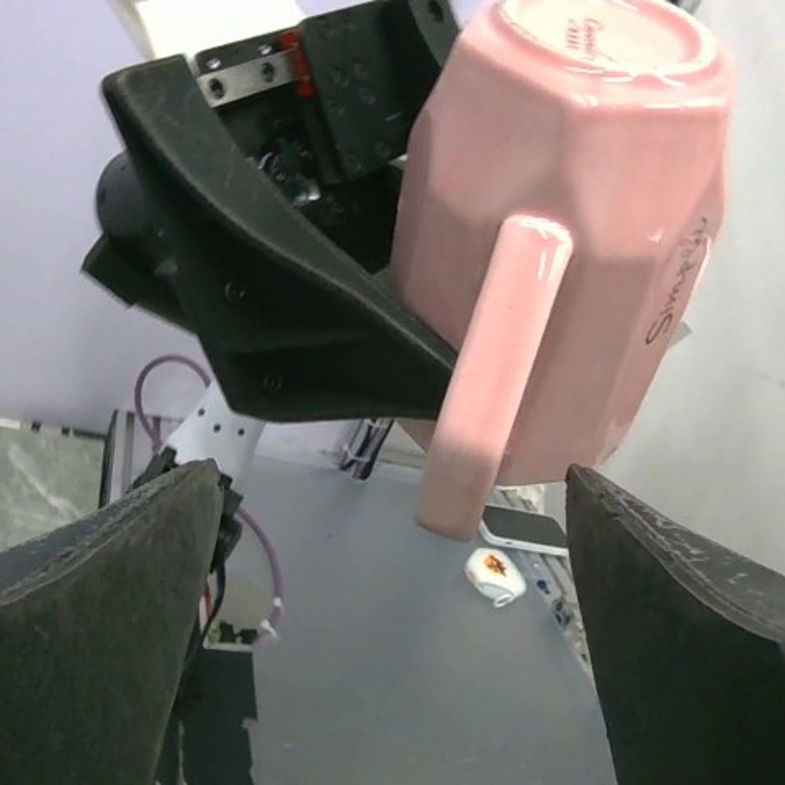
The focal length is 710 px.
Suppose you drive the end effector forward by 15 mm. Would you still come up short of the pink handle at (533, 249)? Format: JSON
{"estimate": true}
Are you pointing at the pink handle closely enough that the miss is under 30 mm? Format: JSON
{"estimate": false}
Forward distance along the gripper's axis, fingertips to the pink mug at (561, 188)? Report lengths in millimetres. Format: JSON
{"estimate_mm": 39}
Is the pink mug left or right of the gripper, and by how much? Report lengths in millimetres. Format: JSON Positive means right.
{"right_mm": 34}
